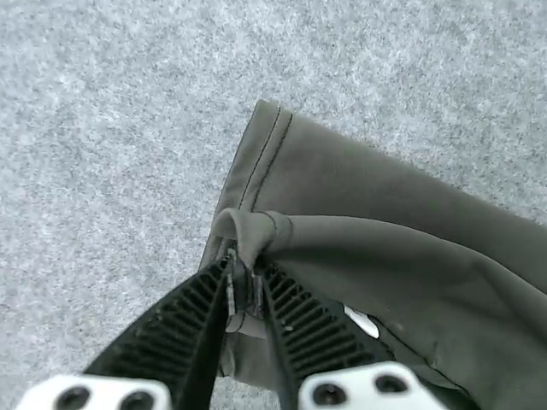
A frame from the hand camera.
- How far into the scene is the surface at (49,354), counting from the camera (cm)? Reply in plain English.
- Seen from the camera, the surface at (49,354) lies at a depth of 20.0 centimetres.
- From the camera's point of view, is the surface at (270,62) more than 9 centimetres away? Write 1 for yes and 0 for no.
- 1
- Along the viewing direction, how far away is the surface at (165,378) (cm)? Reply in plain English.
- From the viewpoint of this photo, the surface at (165,378) is 7.9 centimetres away.
